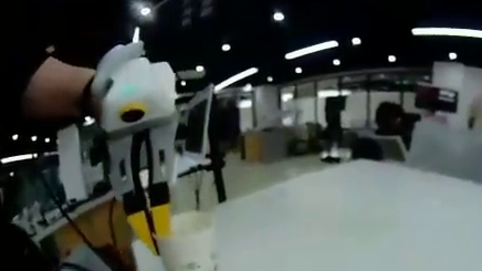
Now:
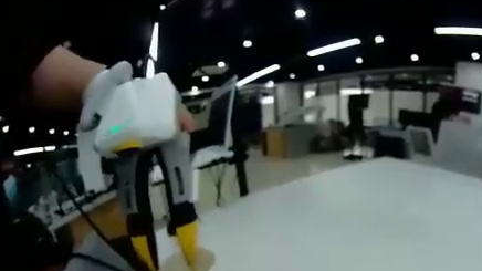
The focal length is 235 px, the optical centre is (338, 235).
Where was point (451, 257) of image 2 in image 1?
[429, 254]
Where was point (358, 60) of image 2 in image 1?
[336, 62]
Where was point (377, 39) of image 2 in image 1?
[354, 41]
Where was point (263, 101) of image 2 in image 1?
[241, 105]
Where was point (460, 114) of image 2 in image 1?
[436, 113]
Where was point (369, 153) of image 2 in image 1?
[347, 154]
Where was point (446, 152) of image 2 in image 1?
[422, 151]
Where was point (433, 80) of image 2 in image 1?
[410, 80]
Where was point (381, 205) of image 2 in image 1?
[359, 207]
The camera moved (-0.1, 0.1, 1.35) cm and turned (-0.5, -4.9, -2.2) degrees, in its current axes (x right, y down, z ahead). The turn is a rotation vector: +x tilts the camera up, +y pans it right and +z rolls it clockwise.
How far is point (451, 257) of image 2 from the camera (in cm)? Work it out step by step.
In image 1: (429, 254)
Lens distortion: too large to triangulate
Depth by eye: about 40.6 cm
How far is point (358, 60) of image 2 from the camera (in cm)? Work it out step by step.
In image 1: (336, 62)
Lens distortion: too large to triangulate
Depth by eye: about 460.7 cm
